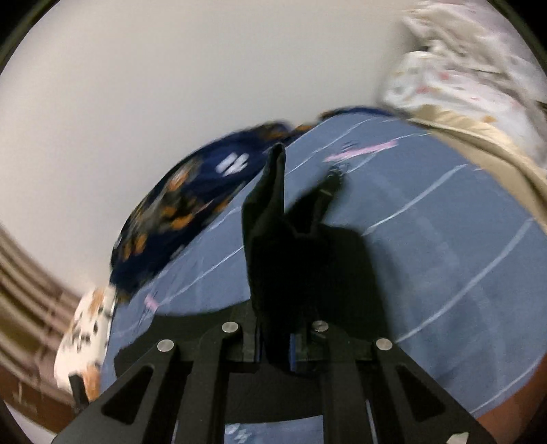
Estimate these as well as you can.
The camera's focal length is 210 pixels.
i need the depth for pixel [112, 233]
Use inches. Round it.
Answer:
26 inches
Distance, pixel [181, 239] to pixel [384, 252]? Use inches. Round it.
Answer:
18 inches
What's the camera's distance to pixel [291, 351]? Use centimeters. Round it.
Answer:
7 centimeters
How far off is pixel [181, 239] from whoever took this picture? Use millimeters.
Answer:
503 millimeters
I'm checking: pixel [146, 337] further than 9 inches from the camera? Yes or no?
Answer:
yes
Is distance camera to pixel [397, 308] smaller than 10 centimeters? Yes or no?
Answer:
no
